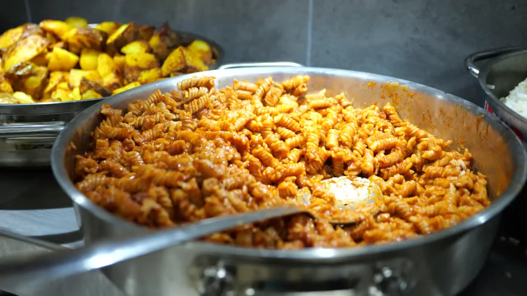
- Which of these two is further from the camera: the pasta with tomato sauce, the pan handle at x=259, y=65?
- the pan handle
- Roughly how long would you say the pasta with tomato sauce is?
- roughly 14.8 inches
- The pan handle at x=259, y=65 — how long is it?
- roughly 3.7 inches
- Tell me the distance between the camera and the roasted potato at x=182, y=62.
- roughly 32.1 inches
